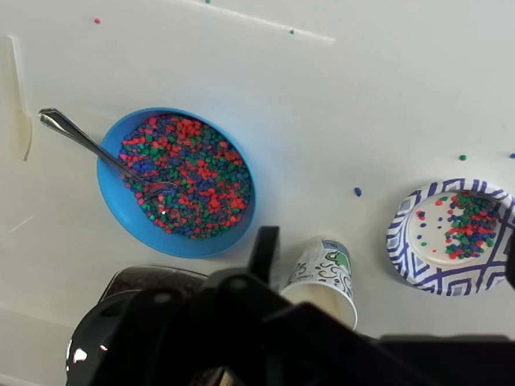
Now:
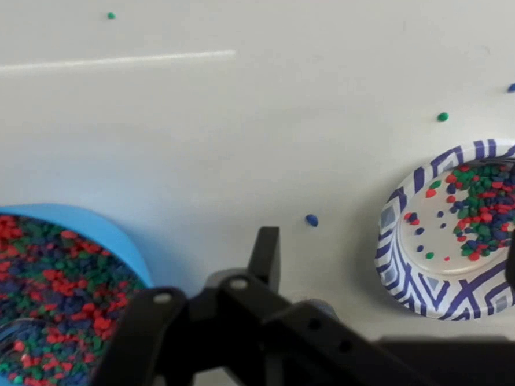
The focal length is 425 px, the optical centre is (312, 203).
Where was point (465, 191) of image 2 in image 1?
[461, 210]
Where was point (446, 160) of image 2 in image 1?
[453, 183]
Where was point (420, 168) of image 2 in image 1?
[435, 183]
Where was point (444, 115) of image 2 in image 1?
[464, 157]
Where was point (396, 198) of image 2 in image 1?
[414, 196]
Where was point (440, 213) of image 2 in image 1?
[440, 218]
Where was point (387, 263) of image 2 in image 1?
[394, 234]
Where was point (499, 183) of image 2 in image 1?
[484, 212]
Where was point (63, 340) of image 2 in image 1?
[188, 204]
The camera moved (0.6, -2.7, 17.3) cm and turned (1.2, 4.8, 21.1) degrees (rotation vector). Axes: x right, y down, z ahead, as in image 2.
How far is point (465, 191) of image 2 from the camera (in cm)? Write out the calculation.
Match in image 1: (461, 210)
Lens distortion: small
With the camera's turn undone = (461, 210) rotated by (-1.2, -4.8, -21.1) degrees = (417, 172)
Disparity in x = 417 - 465 = -48 px
Pixels from centre = 417 - 312 = 105 px
Depth = (focal length × move right - pixels from centre × move ahead) / disparity = (425 × 0.6 - 105 × 17.3) / (-48) = (255 - 1816.5) / (-48) = -1561.5 / (-48) = 32.5 cm
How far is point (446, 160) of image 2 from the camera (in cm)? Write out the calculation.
Match in image 1: (453, 183)
Lens distortion: small
With the camera's turn undone = (453, 183) rotated by (-1.2, -4.8, -21.1) degrees = (401, 150)
Disparity in x = 401 - 446 = -45 px
Pixels from centre = 401 - 312 = 89 px
Depth = (focal length × move right - pixels from centre × move ahead) / disparity = (425 × 0.6 - 89 × 17.3) / (-45) = (255 - 1539.7) / (-45) = -1284.7 / (-45) = 28.5 cm
